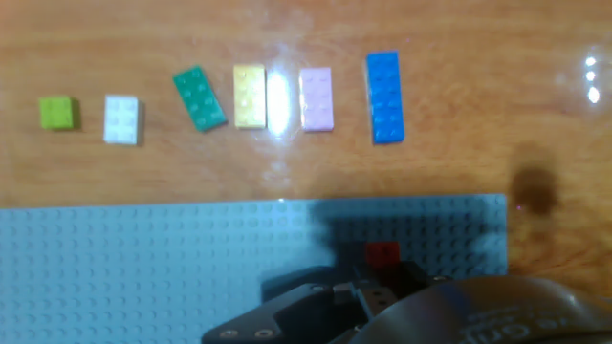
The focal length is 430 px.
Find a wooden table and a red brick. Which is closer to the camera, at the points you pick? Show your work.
Wooden table: pixel (287, 181), depth ≈ 23.8 cm
Red brick: pixel (383, 252), depth ≈ 19.5 cm
Depths: 19.5 < 23.8
Closer: red brick
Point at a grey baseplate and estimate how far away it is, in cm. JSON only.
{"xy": [143, 259], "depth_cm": 23.3}
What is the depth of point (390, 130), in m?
0.23
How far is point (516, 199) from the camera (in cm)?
24.3
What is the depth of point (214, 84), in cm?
23.6
